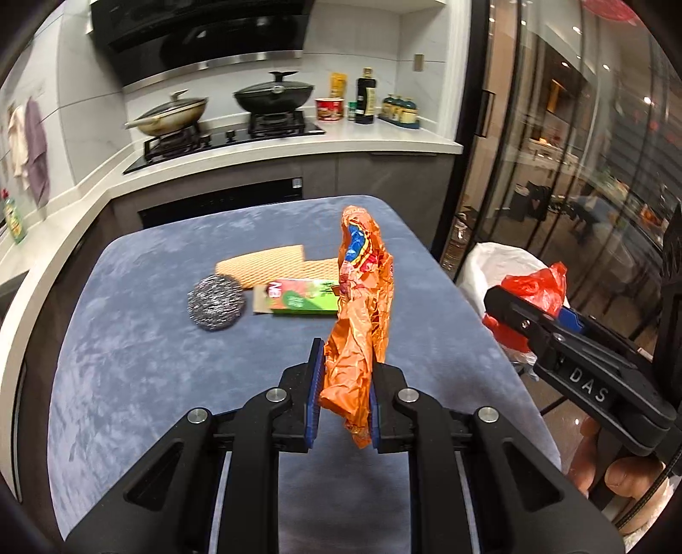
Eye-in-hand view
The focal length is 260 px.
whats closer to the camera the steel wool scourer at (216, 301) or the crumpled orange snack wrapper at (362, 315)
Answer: Between the crumpled orange snack wrapper at (362, 315) and the steel wool scourer at (216, 301), the nearer to the camera turns out to be the crumpled orange snack wrapper.
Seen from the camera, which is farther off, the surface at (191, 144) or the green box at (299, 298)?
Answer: Of the two, the surface at (191, 144) and the green box at (299, 298), the farther is the surface at (191, 144).
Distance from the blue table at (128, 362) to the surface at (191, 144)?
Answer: The 3D distance between the surface at (191, 144) and the blue table at (128, 362) comes to 833 mm.
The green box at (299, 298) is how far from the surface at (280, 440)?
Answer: The 3D distance between the surface at (280, 440) and the green box at (299, 298) comes to 258 mm.
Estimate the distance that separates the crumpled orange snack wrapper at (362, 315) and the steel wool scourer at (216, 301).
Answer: Taking depth into account, the crumpled orange snack wrapper at (362, 315) and the steel wool scourer at (216, 301) are 262 mm apart.
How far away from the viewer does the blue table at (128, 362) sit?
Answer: From the viewpoint of this photo, the blue table at (128, 362) is 249 mm away.
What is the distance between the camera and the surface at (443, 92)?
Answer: Measured from the camera, the surface at (443, 92) is 837 mm away.
